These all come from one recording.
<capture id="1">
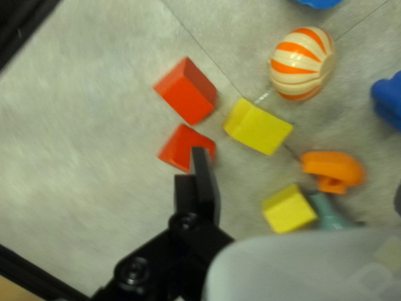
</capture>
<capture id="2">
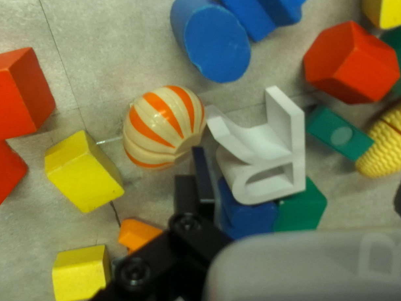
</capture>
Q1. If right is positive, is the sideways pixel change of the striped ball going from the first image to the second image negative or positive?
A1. negative

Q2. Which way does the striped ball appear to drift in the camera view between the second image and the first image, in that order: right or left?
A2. right

